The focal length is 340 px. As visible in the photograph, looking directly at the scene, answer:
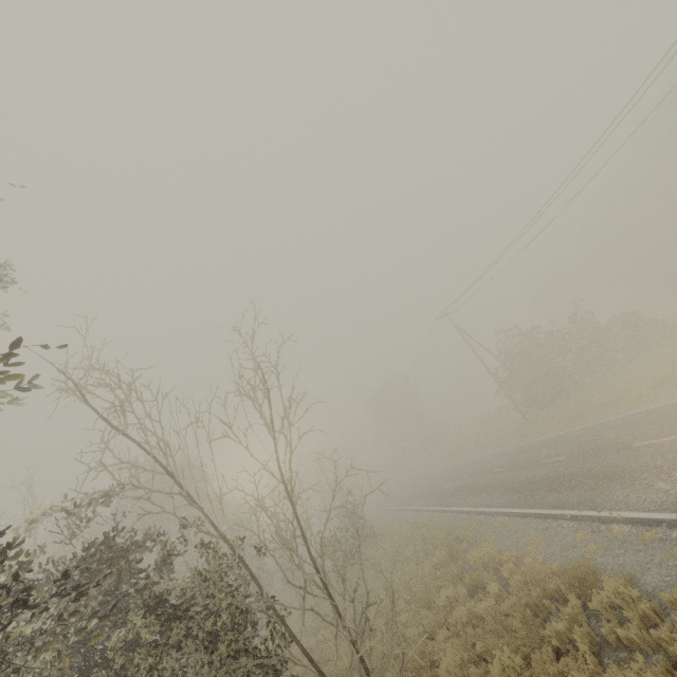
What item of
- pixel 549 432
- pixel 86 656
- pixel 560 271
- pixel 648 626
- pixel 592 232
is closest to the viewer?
pixel 648 626

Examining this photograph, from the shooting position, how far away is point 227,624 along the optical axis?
22.5 ft

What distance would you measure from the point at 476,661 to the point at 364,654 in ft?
15.1

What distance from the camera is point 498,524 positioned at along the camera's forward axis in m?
13.5

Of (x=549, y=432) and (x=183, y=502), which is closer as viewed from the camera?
(x=549, y=432)

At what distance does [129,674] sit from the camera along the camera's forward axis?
703 cm

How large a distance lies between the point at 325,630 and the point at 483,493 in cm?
982

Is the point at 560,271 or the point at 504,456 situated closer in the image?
the point at 504,456

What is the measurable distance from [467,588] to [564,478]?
18.6 ft

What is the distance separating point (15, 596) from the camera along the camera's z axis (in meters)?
5.35

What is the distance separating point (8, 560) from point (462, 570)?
12.0 m

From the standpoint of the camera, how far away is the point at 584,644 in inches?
233

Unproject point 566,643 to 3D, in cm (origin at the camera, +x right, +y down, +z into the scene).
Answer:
(438, 587, 651)

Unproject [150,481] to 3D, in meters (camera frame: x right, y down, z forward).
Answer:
(-13.70, 10.46, 24.70)

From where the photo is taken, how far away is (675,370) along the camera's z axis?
16391 millimetres

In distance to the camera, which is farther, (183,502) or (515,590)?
(183,502)

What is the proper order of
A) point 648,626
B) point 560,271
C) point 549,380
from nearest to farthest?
1. point 648,626
2. point 549,380
3. point 560,271

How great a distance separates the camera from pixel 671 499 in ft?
26.1

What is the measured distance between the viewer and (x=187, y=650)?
6.40 m

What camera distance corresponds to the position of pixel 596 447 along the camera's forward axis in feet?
44.5

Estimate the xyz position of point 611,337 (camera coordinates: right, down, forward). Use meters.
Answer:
(19.85, -0.04, 24.58)
